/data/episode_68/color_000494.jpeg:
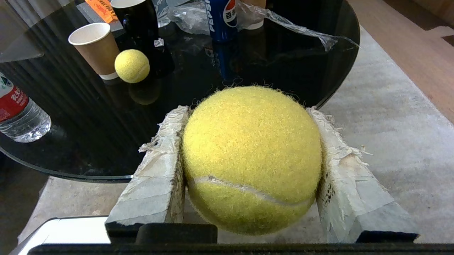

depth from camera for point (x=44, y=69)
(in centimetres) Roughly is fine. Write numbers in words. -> fifty-six centimetres
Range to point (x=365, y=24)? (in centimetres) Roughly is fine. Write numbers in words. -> one hundred twenty-nine centimetres
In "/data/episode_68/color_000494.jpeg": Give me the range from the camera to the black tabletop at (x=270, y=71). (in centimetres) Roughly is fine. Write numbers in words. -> forty-six centimetres
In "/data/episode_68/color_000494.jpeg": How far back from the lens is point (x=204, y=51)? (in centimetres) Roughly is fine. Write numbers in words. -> fifty-two centimetres
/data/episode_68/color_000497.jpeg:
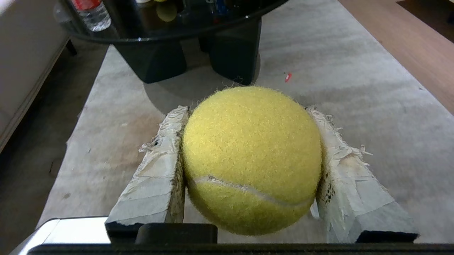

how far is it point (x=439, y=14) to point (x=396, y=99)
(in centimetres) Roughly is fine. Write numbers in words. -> seventy-eight centimetres
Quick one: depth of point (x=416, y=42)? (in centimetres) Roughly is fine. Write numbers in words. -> one hundred twelve centimetres
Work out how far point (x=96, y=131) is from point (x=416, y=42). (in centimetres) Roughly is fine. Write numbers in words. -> one hundred fifty-nine centimetres
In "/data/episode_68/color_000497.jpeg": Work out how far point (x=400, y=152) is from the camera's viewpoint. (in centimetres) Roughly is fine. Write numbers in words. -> seventy-six centimetres
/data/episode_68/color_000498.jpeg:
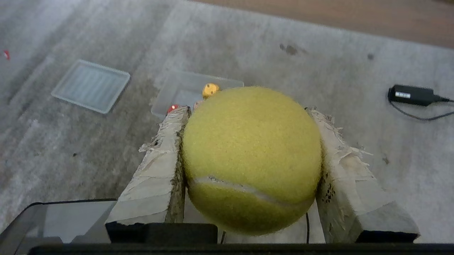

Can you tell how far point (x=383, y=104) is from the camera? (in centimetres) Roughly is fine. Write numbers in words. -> seventy-four centimetres
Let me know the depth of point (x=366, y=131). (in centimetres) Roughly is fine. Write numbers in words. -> seventy-one centimetres
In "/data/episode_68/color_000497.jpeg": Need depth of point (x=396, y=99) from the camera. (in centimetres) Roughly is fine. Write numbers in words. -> ninety-one centimetres
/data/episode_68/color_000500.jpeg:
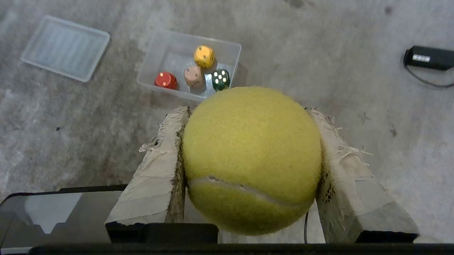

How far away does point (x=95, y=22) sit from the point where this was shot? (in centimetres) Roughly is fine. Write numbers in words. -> seventy-nine centimetres
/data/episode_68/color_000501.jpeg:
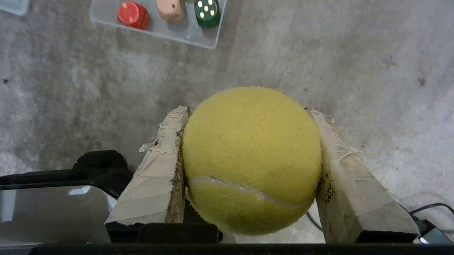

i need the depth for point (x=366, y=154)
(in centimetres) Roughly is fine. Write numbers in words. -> fifty-four centimetres
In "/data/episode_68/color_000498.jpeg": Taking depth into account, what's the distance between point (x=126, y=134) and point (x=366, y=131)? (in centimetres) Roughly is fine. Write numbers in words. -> seventy-nine centimetres
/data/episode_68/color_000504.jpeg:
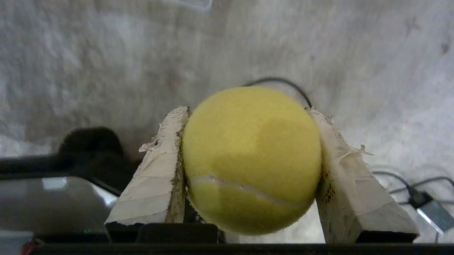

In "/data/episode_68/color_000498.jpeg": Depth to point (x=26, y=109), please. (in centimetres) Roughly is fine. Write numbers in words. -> eighty-eight centimetres
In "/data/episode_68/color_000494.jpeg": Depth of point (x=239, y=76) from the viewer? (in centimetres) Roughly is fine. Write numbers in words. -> forty-six centimetres
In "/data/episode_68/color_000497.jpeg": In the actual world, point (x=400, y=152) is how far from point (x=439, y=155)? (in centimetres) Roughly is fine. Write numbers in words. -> eleven centimetres
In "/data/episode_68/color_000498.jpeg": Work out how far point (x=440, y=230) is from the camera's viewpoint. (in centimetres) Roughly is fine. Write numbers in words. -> sixty centimetres
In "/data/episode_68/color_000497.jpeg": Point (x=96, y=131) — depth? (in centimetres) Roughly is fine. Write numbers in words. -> one hundred centimetres
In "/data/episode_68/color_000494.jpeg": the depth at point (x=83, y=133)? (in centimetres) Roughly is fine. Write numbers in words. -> forty-one centimetres
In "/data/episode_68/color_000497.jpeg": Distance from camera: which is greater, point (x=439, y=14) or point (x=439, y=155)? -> point (x=439, y=14)
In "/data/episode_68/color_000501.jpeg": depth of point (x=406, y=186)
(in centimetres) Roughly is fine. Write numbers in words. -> fifty-five centimetres
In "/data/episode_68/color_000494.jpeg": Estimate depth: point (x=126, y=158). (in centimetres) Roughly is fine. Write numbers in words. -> thirty-six centimetres
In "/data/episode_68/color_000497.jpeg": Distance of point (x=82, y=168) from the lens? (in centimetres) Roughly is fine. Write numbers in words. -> eighty-nine centimetres
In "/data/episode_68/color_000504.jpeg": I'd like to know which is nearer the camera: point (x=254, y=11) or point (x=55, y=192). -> point (x=55, y=192)
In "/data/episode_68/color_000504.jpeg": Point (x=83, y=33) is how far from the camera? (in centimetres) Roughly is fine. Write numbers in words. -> forty-eight centimetres
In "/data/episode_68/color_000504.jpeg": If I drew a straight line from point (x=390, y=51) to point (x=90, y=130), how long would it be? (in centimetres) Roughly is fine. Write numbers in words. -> sixty-four centimetres
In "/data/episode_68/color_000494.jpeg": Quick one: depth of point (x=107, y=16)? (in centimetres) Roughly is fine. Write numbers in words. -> sixty-eight centimetres
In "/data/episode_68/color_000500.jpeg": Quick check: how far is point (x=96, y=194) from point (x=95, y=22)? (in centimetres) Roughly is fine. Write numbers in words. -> sixty-six centimetres
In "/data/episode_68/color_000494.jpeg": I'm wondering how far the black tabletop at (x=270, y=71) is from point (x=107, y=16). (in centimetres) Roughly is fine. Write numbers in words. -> fifty-five centimetres
